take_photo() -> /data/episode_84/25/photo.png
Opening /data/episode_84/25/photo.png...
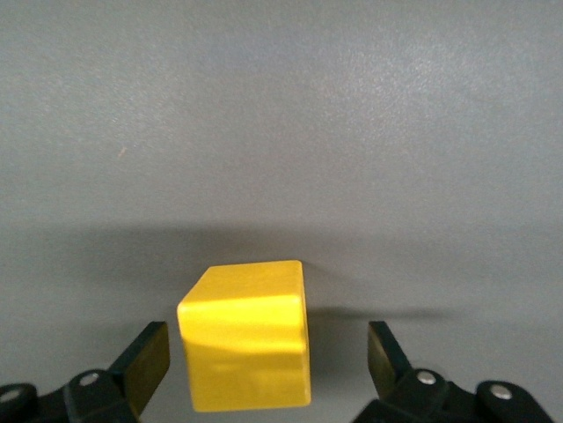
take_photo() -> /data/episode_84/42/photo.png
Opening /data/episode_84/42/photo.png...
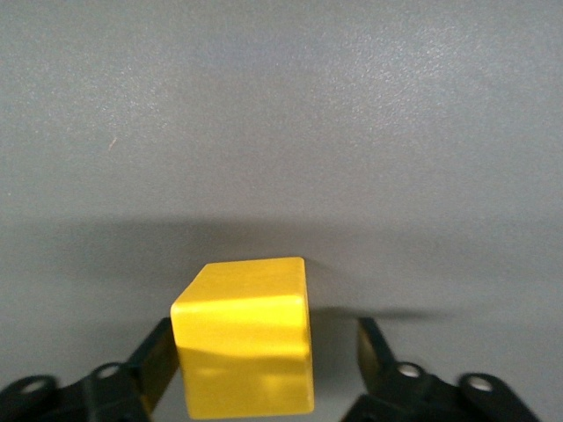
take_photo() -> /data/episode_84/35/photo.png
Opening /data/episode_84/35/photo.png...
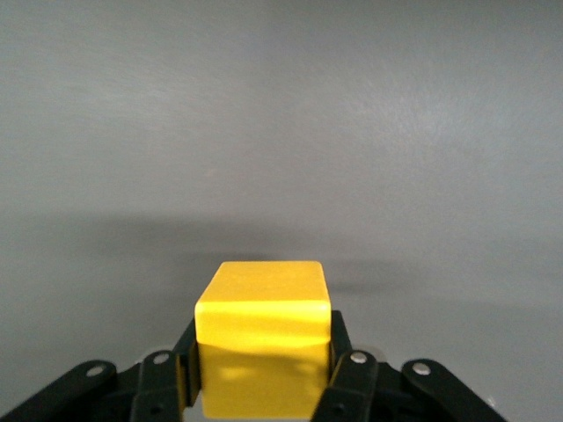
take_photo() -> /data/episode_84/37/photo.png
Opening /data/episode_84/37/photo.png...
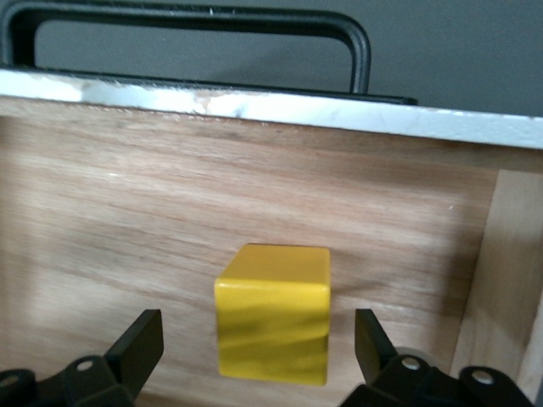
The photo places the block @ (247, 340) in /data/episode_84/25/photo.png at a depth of 131 mm.
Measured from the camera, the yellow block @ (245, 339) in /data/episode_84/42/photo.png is 120 mm away.
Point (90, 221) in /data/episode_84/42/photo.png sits 172 mm from the camera.
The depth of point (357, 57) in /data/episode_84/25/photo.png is 168 mm.
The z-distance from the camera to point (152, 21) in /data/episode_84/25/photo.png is 168 mm.
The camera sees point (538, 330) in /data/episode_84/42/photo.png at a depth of 173 mm.
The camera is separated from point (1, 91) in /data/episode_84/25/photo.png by 175 mm.
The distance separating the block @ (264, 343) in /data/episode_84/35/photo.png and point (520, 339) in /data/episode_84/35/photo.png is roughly 248 mm.
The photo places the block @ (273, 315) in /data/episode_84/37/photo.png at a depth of 138 mm.
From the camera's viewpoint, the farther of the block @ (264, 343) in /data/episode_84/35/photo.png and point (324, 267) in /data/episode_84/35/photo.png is point (324, 267) in /data/episode_84/35/photo.png.
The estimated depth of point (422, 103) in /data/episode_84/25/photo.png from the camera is 169 mm.
